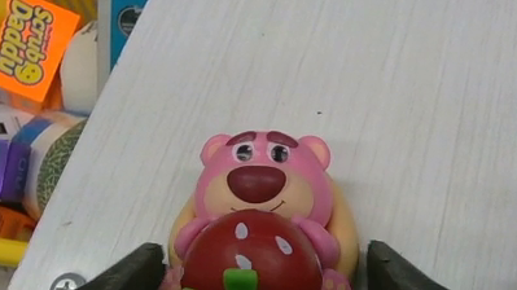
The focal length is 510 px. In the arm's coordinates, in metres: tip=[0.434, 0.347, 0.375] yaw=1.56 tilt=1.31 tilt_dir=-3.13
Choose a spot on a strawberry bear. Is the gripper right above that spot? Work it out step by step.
Strawberry bear: pixel (259, 179)
Spot straight below the gripper: (264, 256)
Error right in the picture: about 0.004 m
Error up in the picture: about 0.009 m
Picture right, in the arm's axes = (cos(yaw), sin(yaw)) = (cos(1.56), sin(1.56)) = (0.011, 1.000)
Picture up, in the arm's axes = (-sin(yaw), cos(yaw)) = (-1.000, 0.011)
Move = error right * picture right + error up * picture up = 0.004 * (0.011, 1.000) + 0.009 * (-1.000, 0.011) = (-0.009, 0.004) m
Target = tip + move = (0.434, 0.347) + (-0.009, 0.004) = (0.425, 0.351) m
Length of the move = sqrt((-0.009)^2 + 0.004^2) = 0.010 m
Lined up (within 0.02 m)? 0.010 < 0.02, so yes
